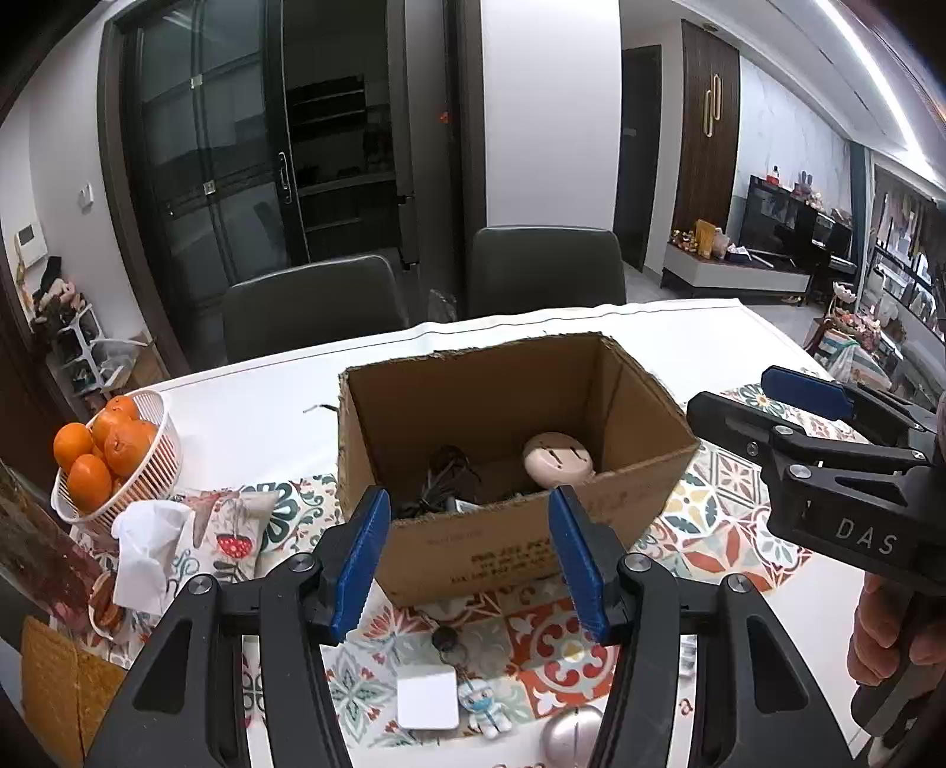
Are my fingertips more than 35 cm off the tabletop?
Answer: No.
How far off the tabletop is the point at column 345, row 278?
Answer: Its height is 8.1 cm.
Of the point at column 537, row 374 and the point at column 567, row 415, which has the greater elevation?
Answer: It's the point at column 537, row 374.
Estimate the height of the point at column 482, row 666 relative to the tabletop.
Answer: Its height is 0.0 cm.
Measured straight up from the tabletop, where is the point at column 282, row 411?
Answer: Its height is 0.0 cm.
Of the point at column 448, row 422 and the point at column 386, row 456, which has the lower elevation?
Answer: It's the point at column 386, row 456.
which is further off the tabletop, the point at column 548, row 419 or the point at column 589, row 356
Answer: The point at column 589, row 356 is higher.
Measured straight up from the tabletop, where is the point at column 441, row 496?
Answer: Its height is 5.0 cm.
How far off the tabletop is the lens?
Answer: The camera is at 31.1 cm.
